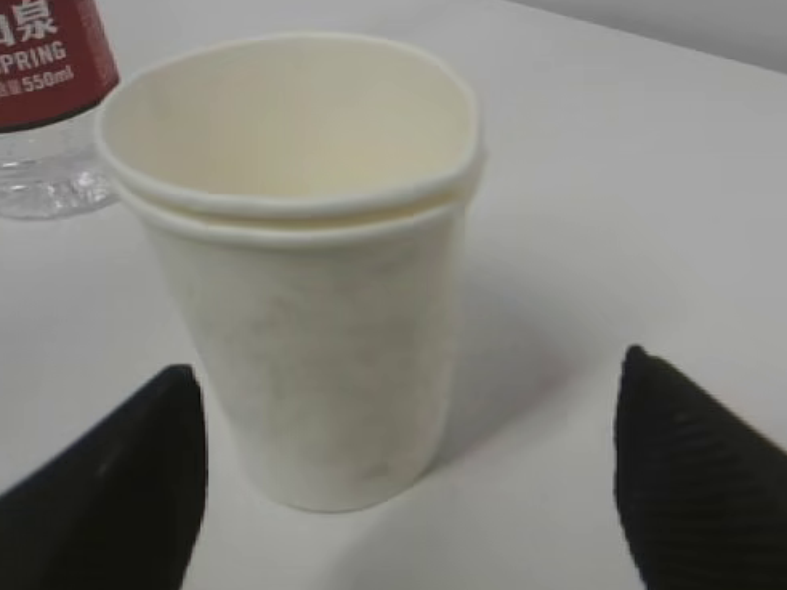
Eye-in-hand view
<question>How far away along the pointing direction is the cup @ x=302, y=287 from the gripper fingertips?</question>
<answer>25 millimetres</answer>
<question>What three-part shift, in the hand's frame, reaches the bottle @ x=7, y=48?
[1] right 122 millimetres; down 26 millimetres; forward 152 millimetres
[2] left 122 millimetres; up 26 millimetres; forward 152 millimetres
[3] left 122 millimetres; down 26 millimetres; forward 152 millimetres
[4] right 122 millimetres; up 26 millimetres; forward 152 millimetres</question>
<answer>2</answer>
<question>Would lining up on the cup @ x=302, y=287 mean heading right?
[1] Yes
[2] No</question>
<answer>2</answer>
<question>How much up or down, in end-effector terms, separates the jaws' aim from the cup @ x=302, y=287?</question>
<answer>Up 8 millimetres</answer>
